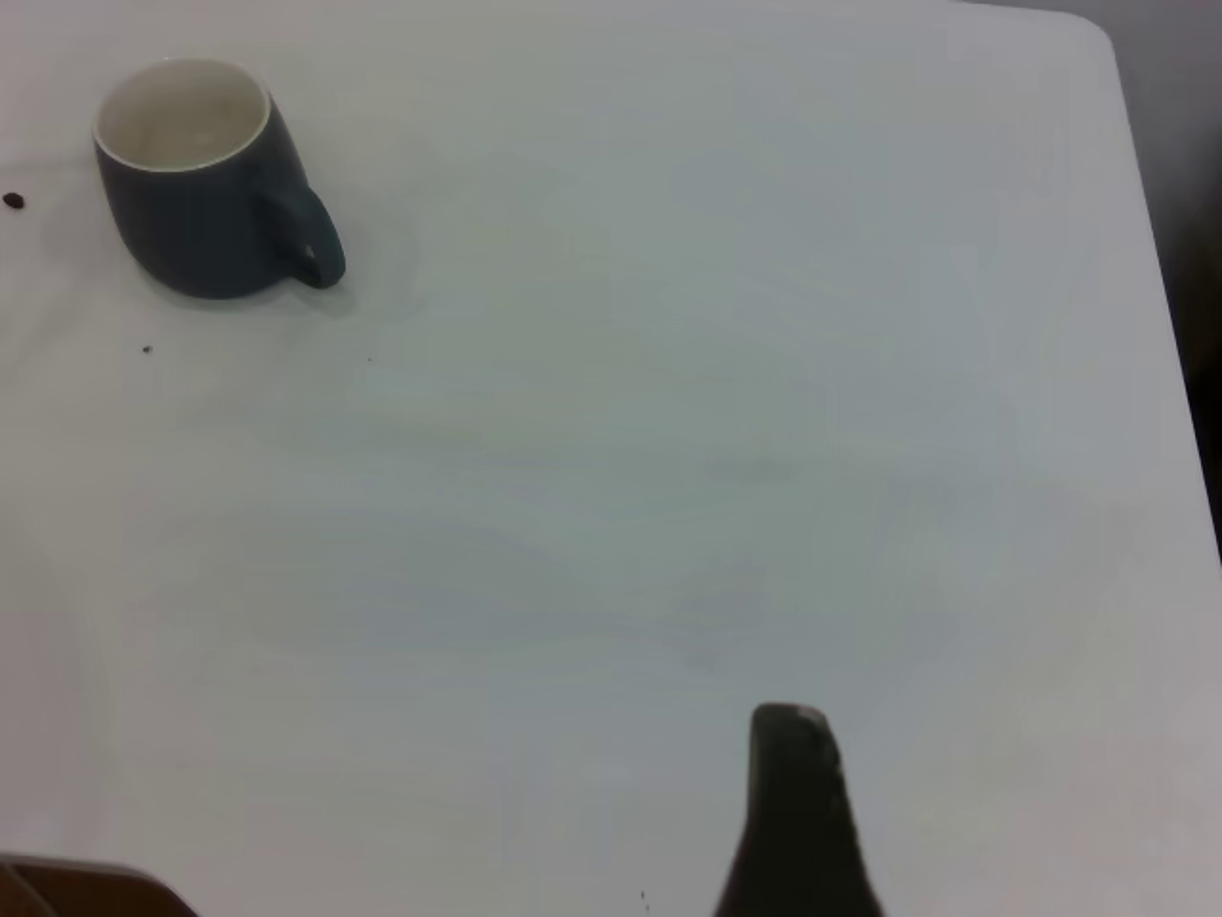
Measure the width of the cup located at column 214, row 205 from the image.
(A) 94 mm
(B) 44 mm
A
